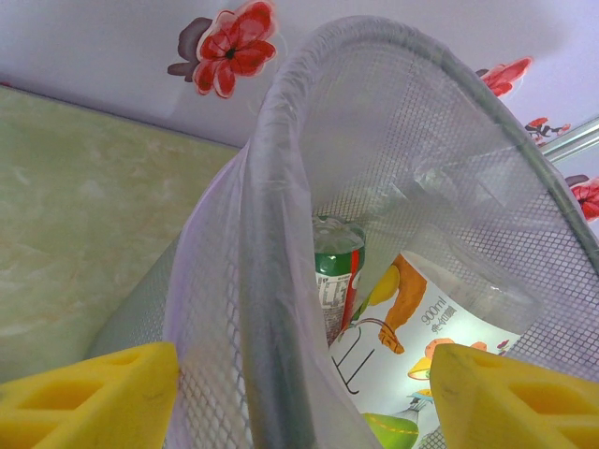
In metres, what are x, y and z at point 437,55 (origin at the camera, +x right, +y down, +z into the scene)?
(0.065, -0.079, 0.172)

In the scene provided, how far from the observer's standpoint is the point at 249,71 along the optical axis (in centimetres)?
37.5

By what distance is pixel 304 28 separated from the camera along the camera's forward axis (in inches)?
13.52

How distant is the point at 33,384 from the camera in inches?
2.65

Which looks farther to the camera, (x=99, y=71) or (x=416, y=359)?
(x=99, y=71)

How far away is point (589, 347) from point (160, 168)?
380 mm

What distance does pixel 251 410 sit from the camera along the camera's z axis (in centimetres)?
7.7

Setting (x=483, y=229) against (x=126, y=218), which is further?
(x=126, y=218)

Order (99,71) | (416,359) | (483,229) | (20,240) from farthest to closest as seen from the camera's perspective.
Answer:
(99,71) → (20,240) → (483,229) → (416,359)

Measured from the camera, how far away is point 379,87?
0.573 feet

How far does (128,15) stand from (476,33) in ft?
1.131

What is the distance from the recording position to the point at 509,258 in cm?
24.5

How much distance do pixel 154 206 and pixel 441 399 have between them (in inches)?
12.85

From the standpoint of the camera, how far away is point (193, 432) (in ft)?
0.287

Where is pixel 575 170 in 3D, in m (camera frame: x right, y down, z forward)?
(0.488, -0.095, 0.644)

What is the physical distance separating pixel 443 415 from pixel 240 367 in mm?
50

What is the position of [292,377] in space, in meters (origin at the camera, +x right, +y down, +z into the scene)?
(-0.001, 0.032, 0.076)

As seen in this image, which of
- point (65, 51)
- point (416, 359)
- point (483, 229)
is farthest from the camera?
point (65, 51)

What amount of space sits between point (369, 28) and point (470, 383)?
0.408ft

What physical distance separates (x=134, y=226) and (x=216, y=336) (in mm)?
281

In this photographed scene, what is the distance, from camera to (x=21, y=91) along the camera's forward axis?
1.066 ft

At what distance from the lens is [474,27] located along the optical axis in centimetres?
38.3

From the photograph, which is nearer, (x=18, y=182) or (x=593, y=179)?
(x=18, y=182)
